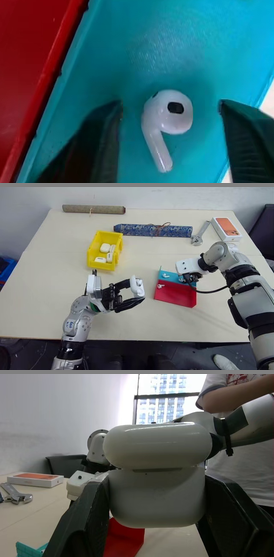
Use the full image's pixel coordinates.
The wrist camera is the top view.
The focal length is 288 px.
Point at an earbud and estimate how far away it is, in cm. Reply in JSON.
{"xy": [165, 124], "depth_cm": 10.0}
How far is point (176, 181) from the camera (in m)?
0.116
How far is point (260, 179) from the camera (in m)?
0.068
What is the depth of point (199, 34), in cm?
10.7
